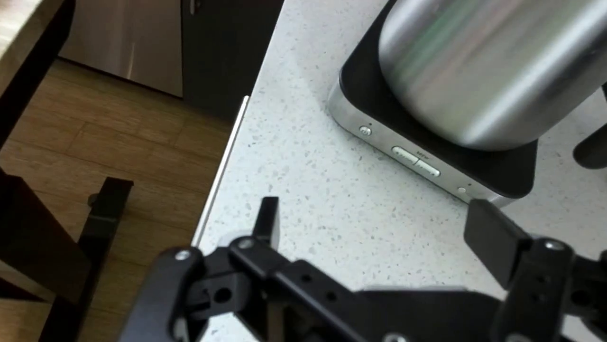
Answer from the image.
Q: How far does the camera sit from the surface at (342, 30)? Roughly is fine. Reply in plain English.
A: The z-distance from the camera to the surface at (342, 30) is 35 cm.
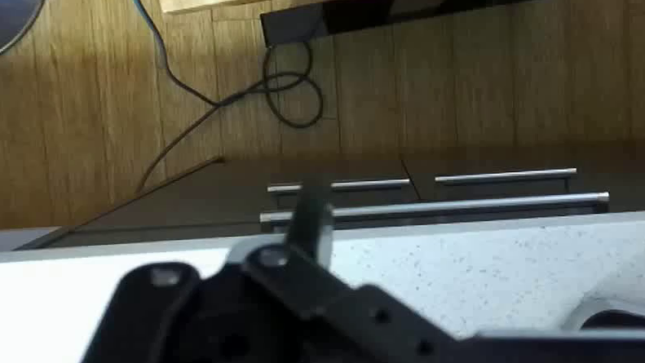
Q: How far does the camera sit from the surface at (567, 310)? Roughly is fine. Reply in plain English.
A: The z-distance from the camera to the surface at (567, 310) is 49 cm.
